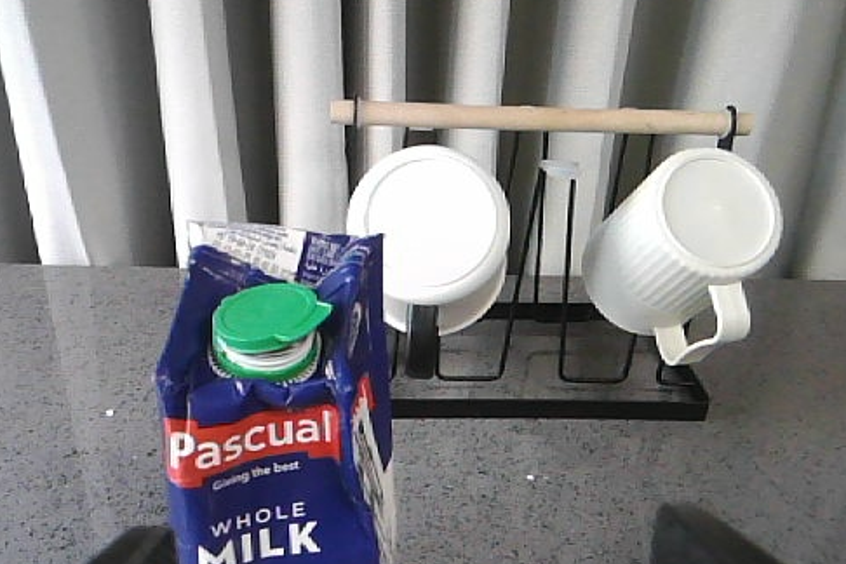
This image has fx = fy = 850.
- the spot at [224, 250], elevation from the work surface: 197 mm
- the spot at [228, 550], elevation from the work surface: 128 mm
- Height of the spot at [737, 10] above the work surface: 209 mm
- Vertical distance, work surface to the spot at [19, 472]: 0 mm
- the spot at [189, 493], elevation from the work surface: 151 mm
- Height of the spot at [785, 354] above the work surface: 0 mm
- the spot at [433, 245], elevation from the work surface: 128 mm
